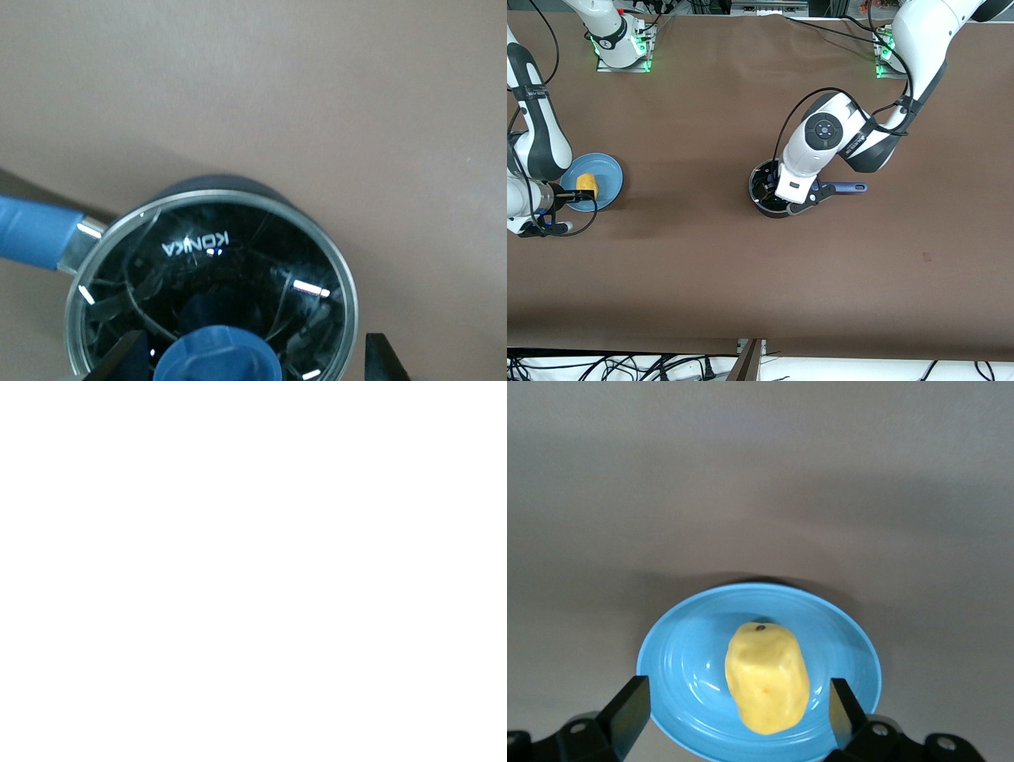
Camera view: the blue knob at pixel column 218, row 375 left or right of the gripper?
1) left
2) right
1) left
